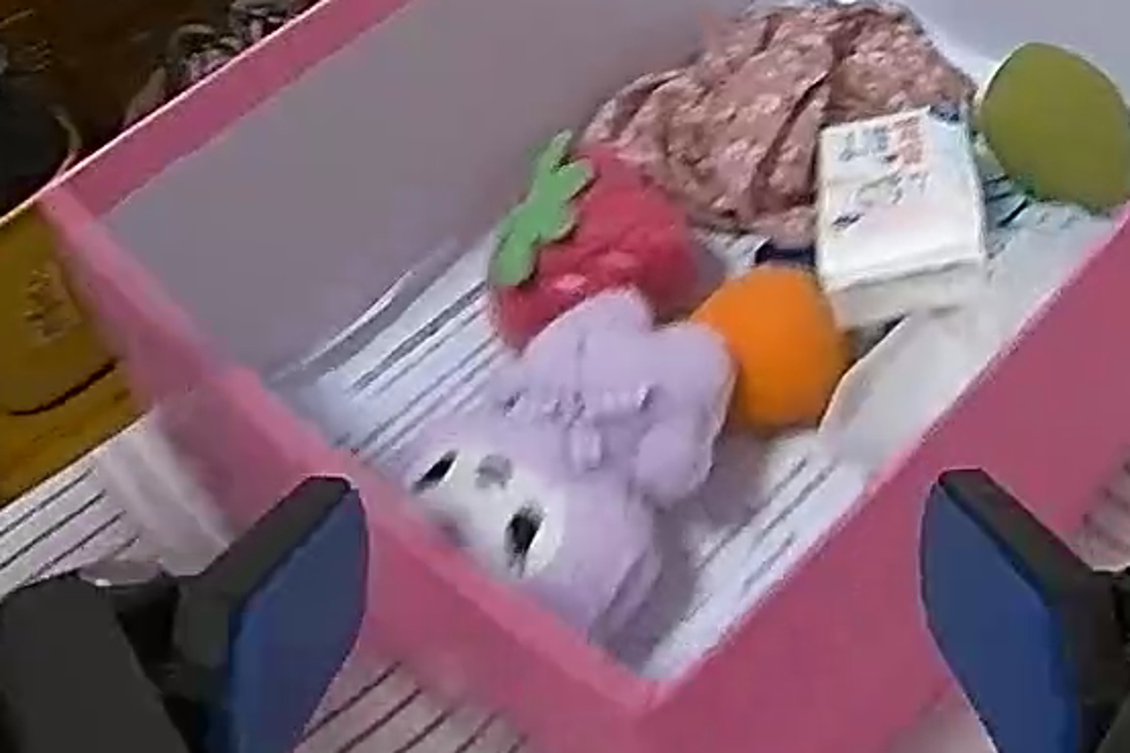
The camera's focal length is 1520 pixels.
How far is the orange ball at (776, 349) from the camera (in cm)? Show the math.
Actual size: about 4.3 cm
Endpoints: (746, 273), (808, 427)
Size in the image = sqrt((808 - 746)^2 + (427 - 273)^2) = 166 px
Distance = focal length * actual size / size in the image = 1520 * 4.3 / 166 = 39.4 cm
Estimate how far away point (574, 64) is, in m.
0.47
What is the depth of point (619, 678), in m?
0.23
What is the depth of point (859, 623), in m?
0.28
